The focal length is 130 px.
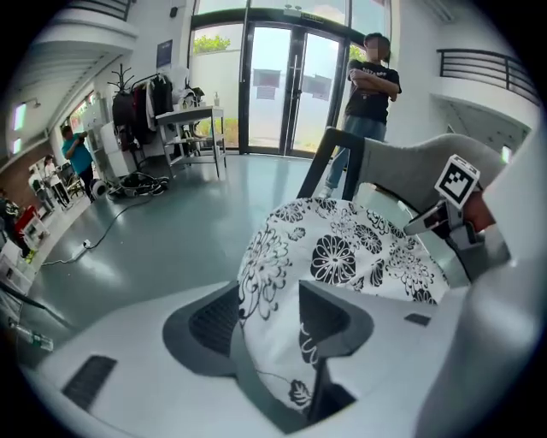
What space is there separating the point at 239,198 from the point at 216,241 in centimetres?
47.8

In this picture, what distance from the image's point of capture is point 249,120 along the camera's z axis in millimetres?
1828

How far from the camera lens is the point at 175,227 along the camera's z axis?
0.772 metres

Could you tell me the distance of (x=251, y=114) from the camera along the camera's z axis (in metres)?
1.767

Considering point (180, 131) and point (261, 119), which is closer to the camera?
point (180, 131)

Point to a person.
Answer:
(369, 86)

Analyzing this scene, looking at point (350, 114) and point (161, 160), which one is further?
point (161, 160)

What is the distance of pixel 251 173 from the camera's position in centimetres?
153.4

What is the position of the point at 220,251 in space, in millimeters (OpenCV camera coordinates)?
(-287, 180, 679)

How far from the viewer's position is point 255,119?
1828mm

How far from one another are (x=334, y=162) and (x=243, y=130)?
5.566ft

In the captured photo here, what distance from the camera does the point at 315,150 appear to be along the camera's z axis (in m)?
2.208

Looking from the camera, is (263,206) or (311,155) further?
(311,155)

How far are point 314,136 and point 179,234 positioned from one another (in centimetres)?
245.8

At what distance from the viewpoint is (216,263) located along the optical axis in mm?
626

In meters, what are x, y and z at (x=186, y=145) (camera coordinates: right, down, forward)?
(-1.251, -1.078, 1.532)

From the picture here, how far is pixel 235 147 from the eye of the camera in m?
2.107

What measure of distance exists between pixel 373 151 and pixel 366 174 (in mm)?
60
